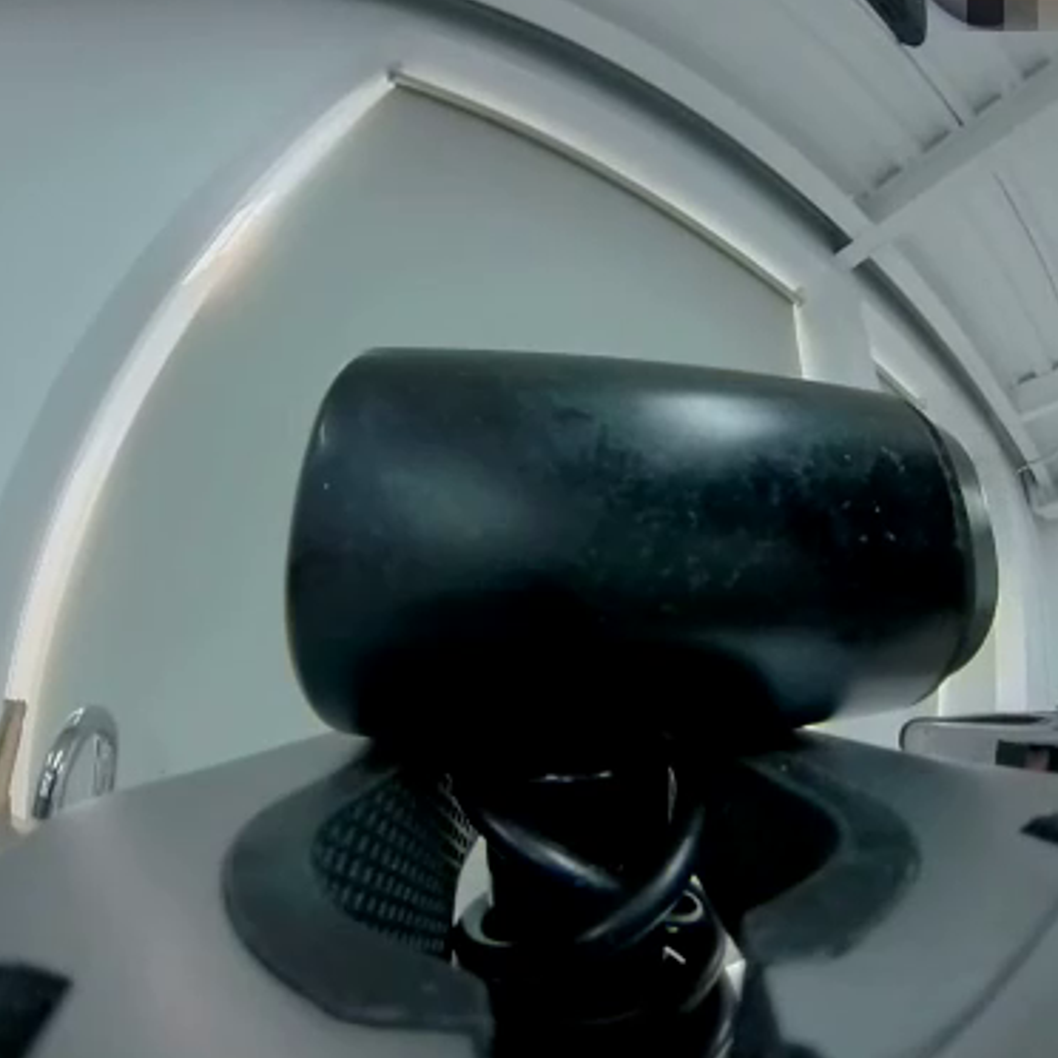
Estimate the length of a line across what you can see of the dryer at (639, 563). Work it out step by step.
True size ≈ 7.8 cm
Opposite edges: (639, 362), (639, 740)
Size in the image = 740 − 362 = 378 px
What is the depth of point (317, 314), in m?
0.685
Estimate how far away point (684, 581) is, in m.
0.072
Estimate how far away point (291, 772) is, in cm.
7.1
